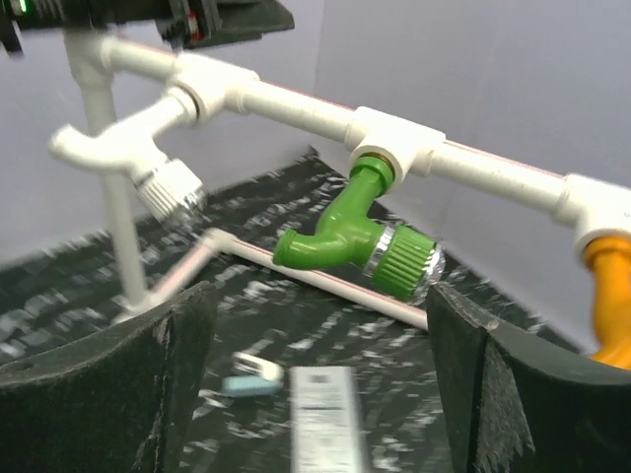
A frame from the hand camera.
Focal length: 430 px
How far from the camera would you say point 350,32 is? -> Approx. 816 mm.
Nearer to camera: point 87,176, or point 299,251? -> Point 299,251.
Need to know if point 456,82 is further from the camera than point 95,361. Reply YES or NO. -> YES.
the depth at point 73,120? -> Approx. 676 mm.
